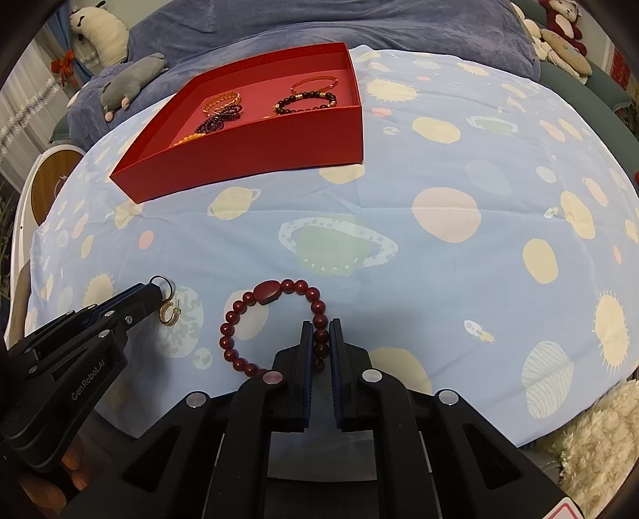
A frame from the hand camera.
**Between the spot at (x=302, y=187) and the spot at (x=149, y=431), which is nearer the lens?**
Going with the spot at (x=149, y=431).

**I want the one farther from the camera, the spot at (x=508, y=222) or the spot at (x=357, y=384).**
My answer is the spot at (x=508, y=222).

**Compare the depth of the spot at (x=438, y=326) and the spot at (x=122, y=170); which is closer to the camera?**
The spot at (x=438, y=326) is nearer.

